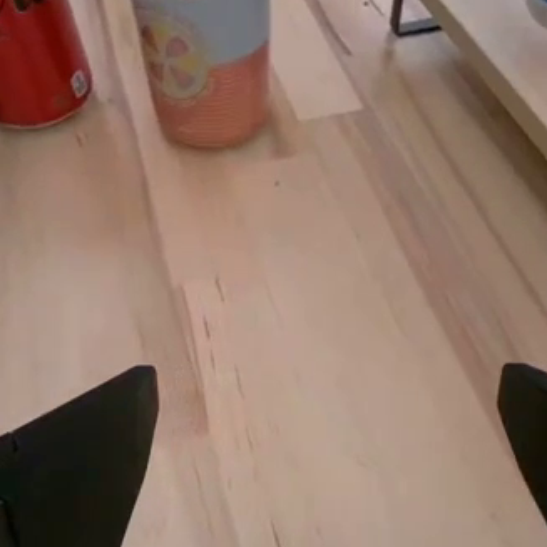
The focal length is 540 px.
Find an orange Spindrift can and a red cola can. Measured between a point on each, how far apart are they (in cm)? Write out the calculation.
Orange Spindrift can: pixel (204, 22), depth ≈ 23.8 cm
Red cola can: pixel (7, 25), depth ≈ 25.3 cm
Offset in the image plane ≈ 9.6 cm
Depth offset = 25.3 - 23.8 = 1.5 cm
Distance = sqrt(offset in the image plane^2 + depth offset^2) = sqrt(9.6^2 + 1.5^2) = 9.7 cm
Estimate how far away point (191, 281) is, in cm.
25.6
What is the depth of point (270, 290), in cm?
25.5
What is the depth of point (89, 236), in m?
0.269
